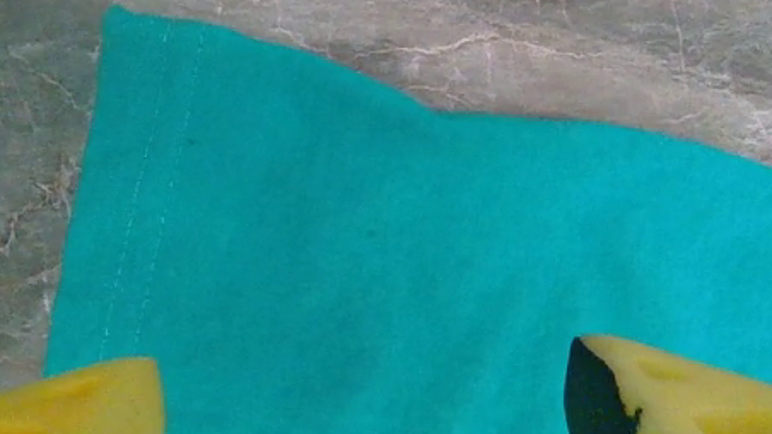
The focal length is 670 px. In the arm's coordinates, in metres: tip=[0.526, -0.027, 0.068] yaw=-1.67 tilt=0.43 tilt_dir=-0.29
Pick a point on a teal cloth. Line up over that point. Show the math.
Teal cloth: at (356, 274)
Going straight down, the gripper lands at: (345, 282)
Gap right in the picture ≈ 0.002 m
Gap up in the picture ≈ 0.001 m
Picture right, in the arm's axes = (cos(yaw), sin(yaw)) = (cos(-1.67), sin(-1.67)) = (-0.099, -0.995)
Picture up, in the arm's axes = (-sin(yaw), cos(yaw)) = (0.995, -0.099)
Move = gap right × picture right + gap up × picture up = 0.002 × (-0.099, -0.995) + 0.001 × (0.995, -0.099) = (0.001, -0.002) m
New position = tip + move = (0.526, -0.027) + (0.001, -0.002) = (0.527, -0.029) m
Distance to move = √(0.001² + (-0.002)²) = 0.002 m
Lined up before the move (within 0.02 m)? 0.002 < 0.02, so yes
